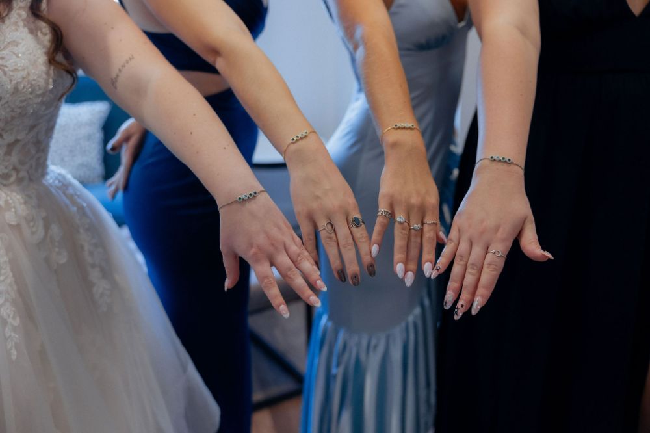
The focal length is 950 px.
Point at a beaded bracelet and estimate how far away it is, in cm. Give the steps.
Pixel: (500, 160)
Endpoints: (477, 160), (523, 168)
Size in the image = sqrt((523 - 477)**2 + (168 - 160)**2) = 47 px
Real size ~ 6.0 cm
Depth = focal length * real size / size in the image = 950 * 6.0 / 47 = 121.3 cm
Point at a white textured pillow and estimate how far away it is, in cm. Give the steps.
Pixel: (80, 140)
Endpoints: (78, 180), (83, 102)
Size in the image = sqrt((83 - 78)**2 + (180 - 102)**2) = 78 px
Real size ~ 25.1 cm
Depth = focal length * real size / size in the image = 950 * 25.1 / 78 = 305.7 cm
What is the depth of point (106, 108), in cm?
313.4
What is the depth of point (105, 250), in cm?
139.4
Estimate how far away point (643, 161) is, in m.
1.40
